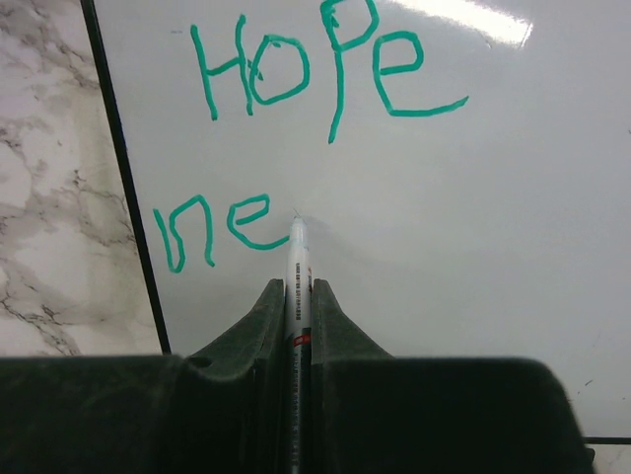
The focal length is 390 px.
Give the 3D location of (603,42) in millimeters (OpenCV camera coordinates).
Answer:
(125, -85, 167)

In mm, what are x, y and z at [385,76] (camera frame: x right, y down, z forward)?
(30, -73, 173)

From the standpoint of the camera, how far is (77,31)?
0.364 m

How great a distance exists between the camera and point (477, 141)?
0.596 ft

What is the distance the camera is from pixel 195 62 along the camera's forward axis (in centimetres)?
17.4

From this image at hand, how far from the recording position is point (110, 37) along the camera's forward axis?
0.171m

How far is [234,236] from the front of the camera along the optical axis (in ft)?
0.668

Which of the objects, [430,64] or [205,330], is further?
[205,330]

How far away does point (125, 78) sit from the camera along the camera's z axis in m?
0.177

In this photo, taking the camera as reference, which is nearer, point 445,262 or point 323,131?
point 323,131

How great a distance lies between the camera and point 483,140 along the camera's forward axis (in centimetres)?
18.1

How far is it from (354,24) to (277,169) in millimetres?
72

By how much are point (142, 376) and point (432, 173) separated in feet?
0.569

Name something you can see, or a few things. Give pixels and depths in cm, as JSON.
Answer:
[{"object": "marker", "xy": [296, 259], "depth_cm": 14.8}, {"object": "whiteboard", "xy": [445, 247], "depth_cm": 20.3}]

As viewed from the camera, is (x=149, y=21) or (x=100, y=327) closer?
(x=149, y=21)

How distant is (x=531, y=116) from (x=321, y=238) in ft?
0.377

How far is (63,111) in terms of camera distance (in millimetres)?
350

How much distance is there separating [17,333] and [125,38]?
0.275m
